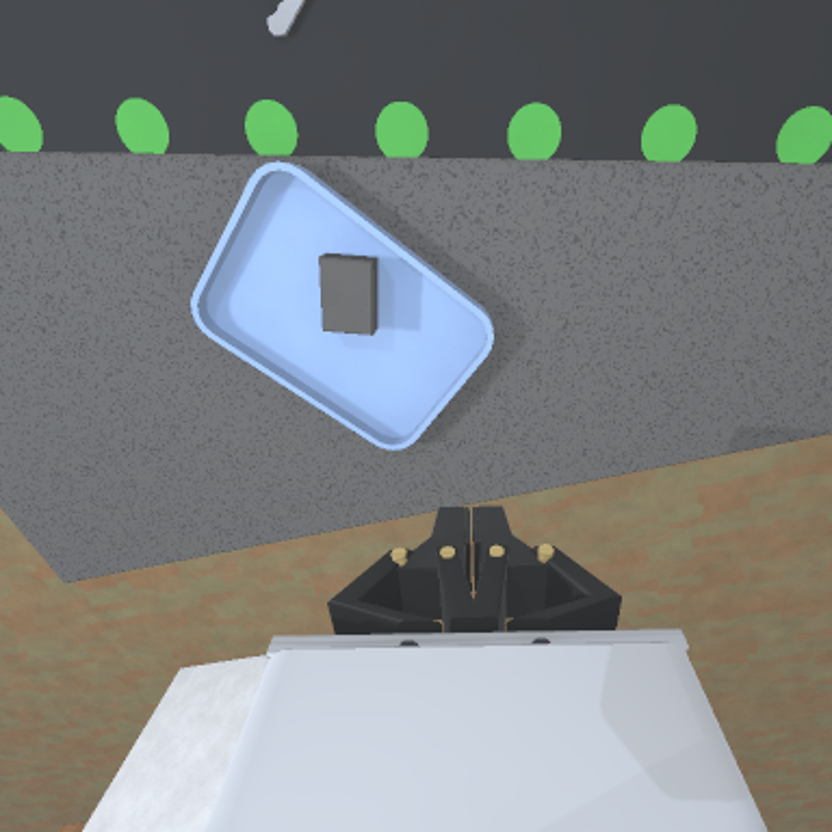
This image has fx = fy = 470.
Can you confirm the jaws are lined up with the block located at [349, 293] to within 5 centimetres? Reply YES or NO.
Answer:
NO
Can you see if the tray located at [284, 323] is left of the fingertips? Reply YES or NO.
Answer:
YES
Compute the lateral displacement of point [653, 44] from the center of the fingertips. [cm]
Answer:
About 7.0 centimetres right.
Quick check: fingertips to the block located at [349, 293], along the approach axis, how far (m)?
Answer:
0.082 metres forward.
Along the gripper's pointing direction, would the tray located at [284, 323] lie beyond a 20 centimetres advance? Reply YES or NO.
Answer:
NO
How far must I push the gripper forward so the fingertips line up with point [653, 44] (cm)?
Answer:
9.9 centimetres ahead.
